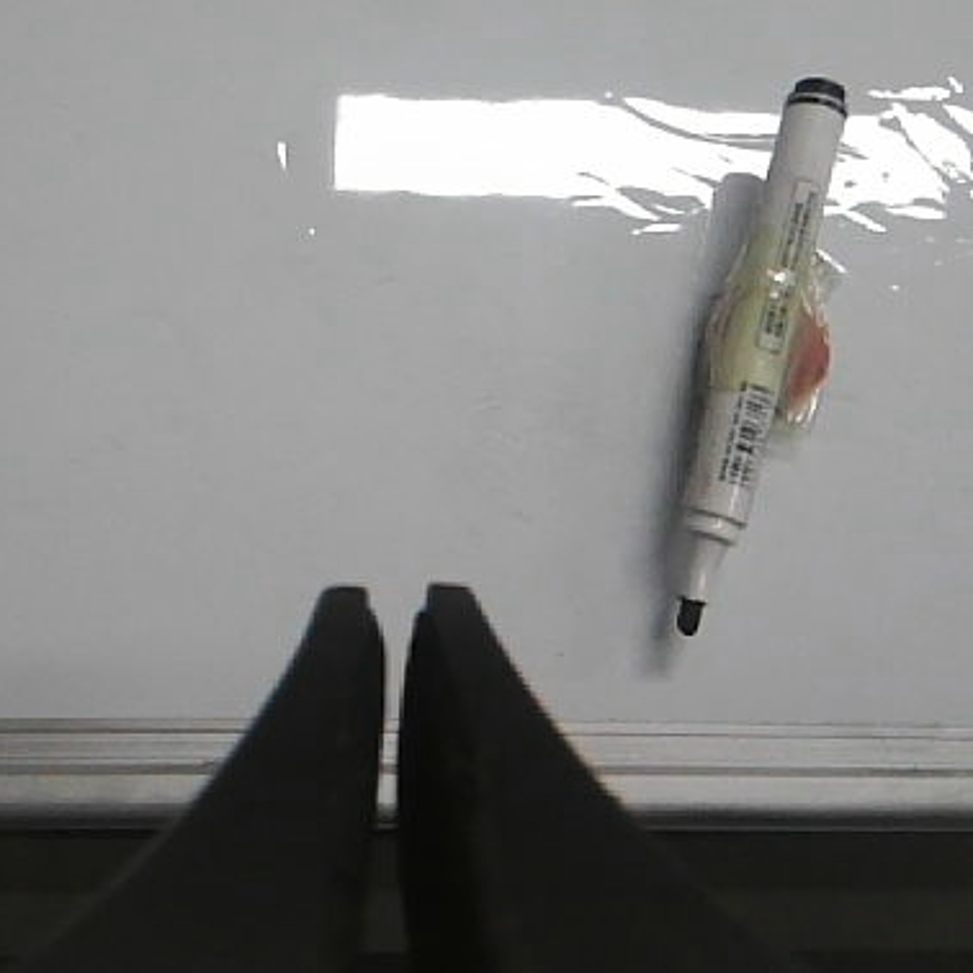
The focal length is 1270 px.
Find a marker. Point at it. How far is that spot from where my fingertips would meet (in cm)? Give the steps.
Where the fingertips would meet: pixel (396, 677), depth ~ 11.6 cm
Marker: pixel (755, 323), depth ~ 29.2 cm
Forward = object depth - fingertip depth = 29.2 - 11.6 = 17.6 cm
Right of the fingertips ~ 8.2 cm
Down from the fingertips ~ -3.1 cm
Distance = sqrt(forward**2 + right**2 + down**2) = sqrt(17.6**2 + 8.2**2 + (-3.1)**2) = 19.7 cm
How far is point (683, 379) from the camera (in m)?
0.311
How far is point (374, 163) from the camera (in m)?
0.322
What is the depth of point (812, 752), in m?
0.285
